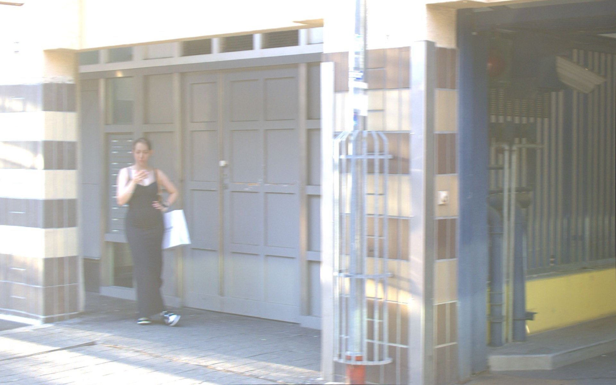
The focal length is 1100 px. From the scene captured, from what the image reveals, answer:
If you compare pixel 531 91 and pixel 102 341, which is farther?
pixel 102 341

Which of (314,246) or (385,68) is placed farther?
(314,246)

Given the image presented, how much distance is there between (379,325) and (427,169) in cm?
100

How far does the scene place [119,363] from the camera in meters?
7.75

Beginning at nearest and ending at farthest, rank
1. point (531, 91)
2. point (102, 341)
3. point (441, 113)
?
point (441, 113)
point (531, 91)
point (102, 341)

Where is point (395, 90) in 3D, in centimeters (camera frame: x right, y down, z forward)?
(53, -58, 660)

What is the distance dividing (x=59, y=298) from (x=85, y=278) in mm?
480

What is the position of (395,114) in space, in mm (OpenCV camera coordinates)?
(530, -439, 6515)

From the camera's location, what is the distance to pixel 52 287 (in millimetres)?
9214

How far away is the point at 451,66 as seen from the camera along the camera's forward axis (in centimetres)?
649

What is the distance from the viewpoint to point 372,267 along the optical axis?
21.2ft

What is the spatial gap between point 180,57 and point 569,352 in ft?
15.1

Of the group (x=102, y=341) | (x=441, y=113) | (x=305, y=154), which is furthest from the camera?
(x=305, y=154)

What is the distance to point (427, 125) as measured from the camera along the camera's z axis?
6349 millimetres

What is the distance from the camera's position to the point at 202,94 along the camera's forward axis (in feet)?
32.8

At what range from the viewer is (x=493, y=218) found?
6896mm

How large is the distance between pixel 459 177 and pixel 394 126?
488 mm

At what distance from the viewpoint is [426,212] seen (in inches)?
253

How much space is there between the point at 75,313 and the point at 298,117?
251cm

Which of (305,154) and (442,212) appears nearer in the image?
(442,212)

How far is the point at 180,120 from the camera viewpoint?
1012cm

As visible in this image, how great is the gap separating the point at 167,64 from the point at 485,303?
4.56 meters

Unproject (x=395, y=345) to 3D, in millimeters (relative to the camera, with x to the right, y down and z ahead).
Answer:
(532, 929, 6563)
